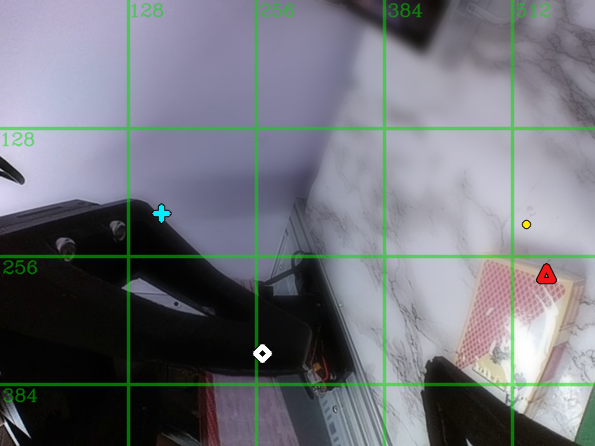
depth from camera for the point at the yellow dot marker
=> 16 cm
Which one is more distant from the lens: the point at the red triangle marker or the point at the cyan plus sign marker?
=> the point at the cyan plus sign marker
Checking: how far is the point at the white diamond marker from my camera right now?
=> 6 cm
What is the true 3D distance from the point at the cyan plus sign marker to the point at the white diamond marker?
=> 52 cm
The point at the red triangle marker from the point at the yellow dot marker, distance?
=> 4 cm
